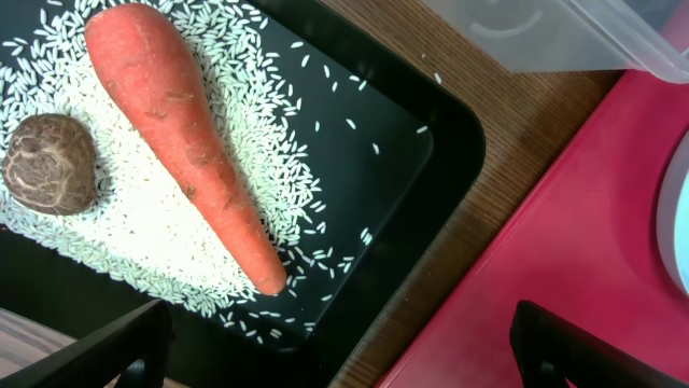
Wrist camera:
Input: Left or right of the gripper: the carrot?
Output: left
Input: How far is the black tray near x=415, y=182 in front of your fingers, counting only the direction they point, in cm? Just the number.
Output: 11.0
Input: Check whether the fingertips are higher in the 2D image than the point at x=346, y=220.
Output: no
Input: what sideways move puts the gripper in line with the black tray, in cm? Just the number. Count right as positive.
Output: 4.0
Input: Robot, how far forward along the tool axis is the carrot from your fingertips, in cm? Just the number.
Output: 7.4
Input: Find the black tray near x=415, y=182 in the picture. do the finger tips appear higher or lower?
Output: lower
